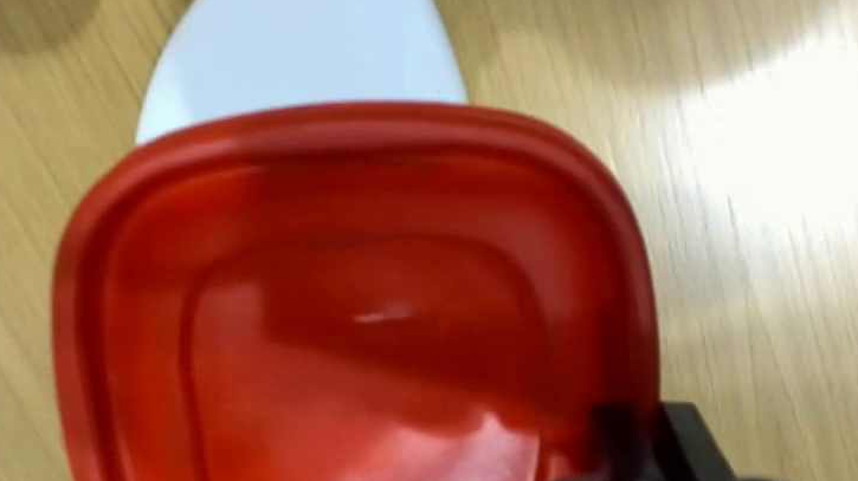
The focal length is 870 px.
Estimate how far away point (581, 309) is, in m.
0.18
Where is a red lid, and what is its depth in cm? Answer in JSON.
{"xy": [354, 320], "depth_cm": 18.8}
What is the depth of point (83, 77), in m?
0.39
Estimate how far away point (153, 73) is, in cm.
37.5
